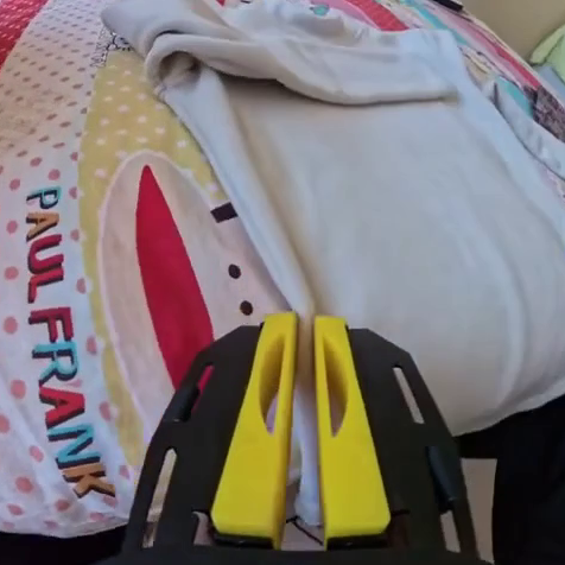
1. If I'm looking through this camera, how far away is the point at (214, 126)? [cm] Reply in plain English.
Approximately 21.4 centimeters.
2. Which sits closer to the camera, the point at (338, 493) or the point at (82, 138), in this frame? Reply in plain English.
Going with the point at (338, 493).
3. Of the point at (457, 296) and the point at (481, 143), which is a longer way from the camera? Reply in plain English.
The point at (481, 143) is more distant.
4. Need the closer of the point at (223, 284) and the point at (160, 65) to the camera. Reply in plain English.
It's the point at (223, 284).
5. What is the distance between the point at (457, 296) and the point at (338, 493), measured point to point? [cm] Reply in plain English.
The distance is about 19.1 centimeters.
